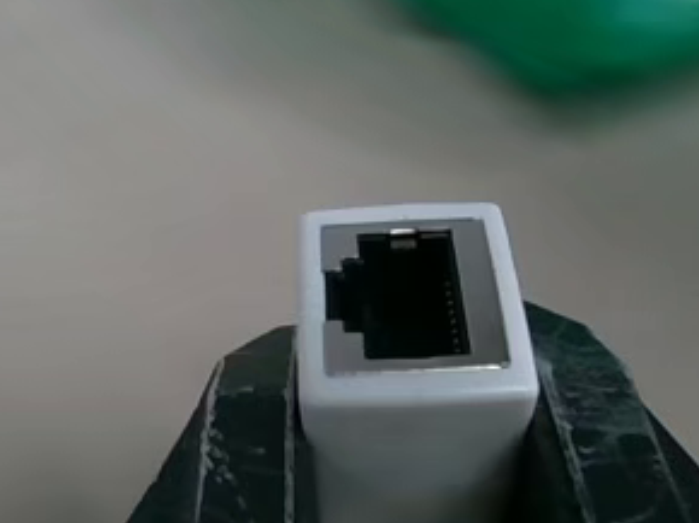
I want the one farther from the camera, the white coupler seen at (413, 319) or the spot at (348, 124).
It would be the spot at (348, 124).
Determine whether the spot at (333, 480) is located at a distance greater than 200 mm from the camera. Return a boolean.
false
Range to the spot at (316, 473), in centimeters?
Roughly 7.4 cm from the viewpoint.
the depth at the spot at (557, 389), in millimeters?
The camera is 75 mm from the spot at (557, 389).
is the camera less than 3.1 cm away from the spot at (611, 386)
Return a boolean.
false
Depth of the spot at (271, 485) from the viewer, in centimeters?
It's roughly 6.6 cm from the lens.
